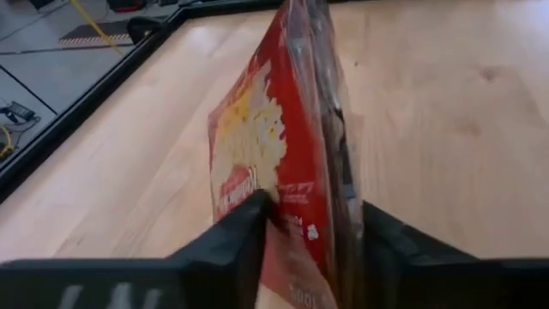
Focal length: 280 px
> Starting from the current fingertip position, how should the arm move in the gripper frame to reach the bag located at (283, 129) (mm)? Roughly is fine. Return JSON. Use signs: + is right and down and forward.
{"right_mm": -8, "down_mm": -32, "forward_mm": -5}
